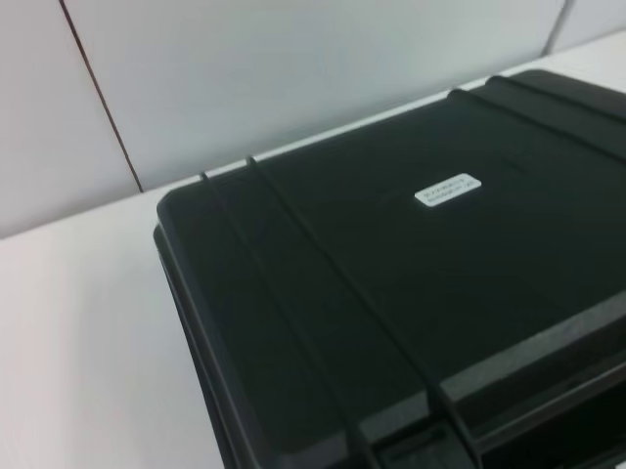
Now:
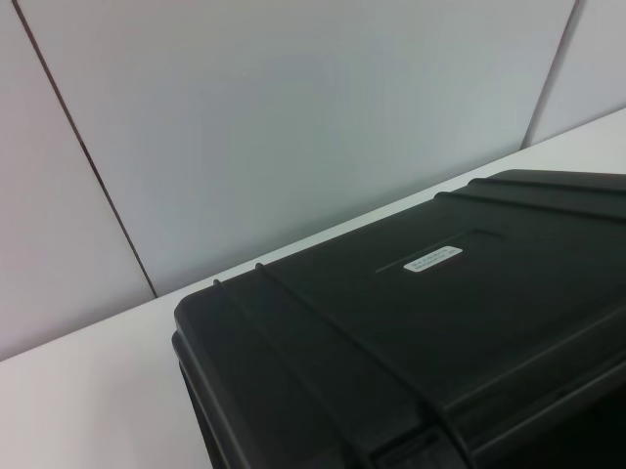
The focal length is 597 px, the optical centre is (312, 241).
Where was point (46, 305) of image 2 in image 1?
[22, 190]
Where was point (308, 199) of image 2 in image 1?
[309, 94]
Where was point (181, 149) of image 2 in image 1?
[170, 18]
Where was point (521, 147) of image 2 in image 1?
[542, 53]
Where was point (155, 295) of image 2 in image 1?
[140, 189]
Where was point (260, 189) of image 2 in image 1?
[257, 76]
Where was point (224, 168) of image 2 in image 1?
[218, 47]
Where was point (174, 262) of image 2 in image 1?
[162, 154]
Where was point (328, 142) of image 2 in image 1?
[334, 26]
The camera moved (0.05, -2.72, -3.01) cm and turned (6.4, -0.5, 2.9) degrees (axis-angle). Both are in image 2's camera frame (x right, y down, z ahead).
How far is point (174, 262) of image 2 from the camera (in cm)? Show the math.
In image 1: (162, 154)
Lens distortion: small
With the camera's turn undone = (162, 154) rotated by (-6.4, 0.5, -2.9) degrees = (166, 229)
Parallax in y = 229 - 262 = -33 px
Pixels from centre = 229 - 241 = -12 px
Depth = (focal length * move down - pixels from centre * move ahead) / parallax = (597 * (-2.72) - (-12) * (-3.01)) / (-33) = (-1623.84 - 36.12) / (-33) = -1659.96 / (-33) = 50.3 cm
